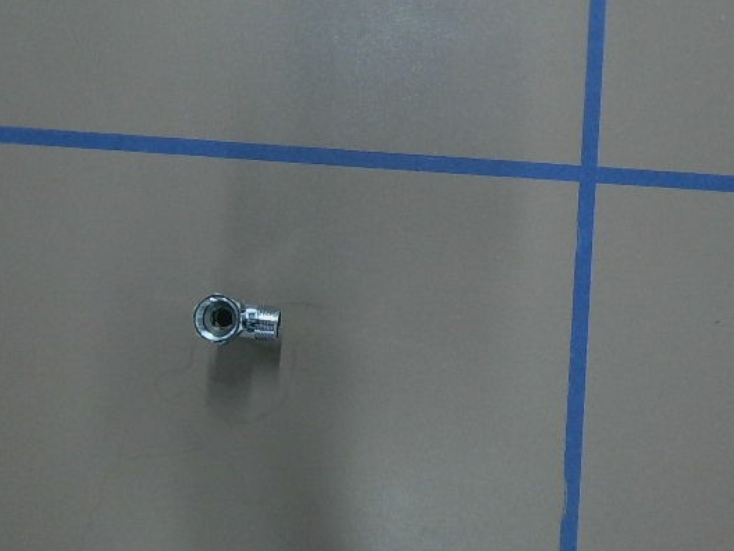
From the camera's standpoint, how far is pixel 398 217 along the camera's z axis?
1.272ft

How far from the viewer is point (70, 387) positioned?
380 mm

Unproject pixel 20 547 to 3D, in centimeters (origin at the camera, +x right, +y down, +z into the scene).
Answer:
(-20.3, 15.9, 37.3)

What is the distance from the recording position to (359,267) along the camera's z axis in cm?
38.6

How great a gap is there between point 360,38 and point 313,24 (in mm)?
30

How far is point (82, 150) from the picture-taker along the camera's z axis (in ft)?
1.278

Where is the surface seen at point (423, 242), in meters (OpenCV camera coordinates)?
(0.034, -0.020, 0.387)

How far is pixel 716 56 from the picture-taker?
1.296 ft

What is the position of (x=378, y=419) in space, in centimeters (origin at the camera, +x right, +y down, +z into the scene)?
(0.7, 8.5, 38.0)

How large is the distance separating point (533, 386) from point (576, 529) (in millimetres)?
87

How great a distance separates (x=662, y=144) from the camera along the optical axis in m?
0.391

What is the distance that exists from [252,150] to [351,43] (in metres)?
0.089

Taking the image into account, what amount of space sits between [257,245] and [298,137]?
0.231 feet

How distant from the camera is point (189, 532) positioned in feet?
1.228

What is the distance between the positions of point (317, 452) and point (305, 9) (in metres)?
0.269

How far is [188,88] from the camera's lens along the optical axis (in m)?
0.392

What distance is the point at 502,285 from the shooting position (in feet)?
1.264

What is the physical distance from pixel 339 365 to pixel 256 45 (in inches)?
7.93
